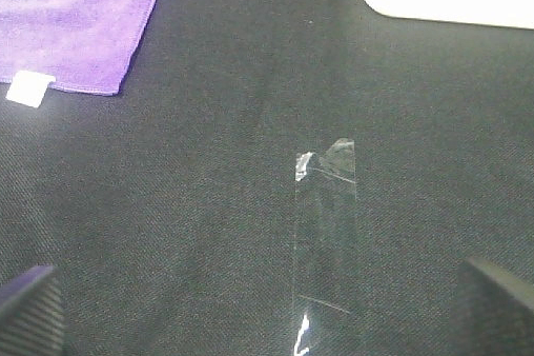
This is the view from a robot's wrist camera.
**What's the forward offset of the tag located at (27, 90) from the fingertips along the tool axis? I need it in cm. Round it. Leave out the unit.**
31

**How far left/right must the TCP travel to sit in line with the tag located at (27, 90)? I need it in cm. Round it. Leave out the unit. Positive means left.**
17

